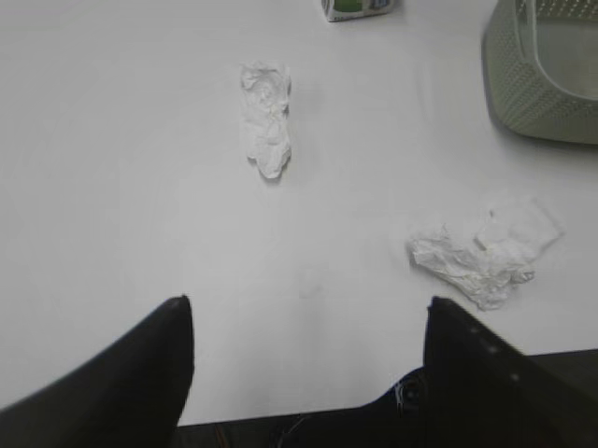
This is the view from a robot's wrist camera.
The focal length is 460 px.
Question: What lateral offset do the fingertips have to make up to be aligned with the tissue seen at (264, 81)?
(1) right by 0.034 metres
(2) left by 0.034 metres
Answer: 2

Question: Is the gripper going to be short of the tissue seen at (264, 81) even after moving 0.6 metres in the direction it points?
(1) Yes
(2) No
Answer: 2

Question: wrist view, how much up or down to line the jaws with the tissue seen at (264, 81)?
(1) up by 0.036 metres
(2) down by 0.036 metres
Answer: 1

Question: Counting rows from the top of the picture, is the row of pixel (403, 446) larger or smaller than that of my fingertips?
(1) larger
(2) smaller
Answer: 1

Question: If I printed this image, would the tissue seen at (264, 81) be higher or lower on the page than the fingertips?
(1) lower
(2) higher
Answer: 2

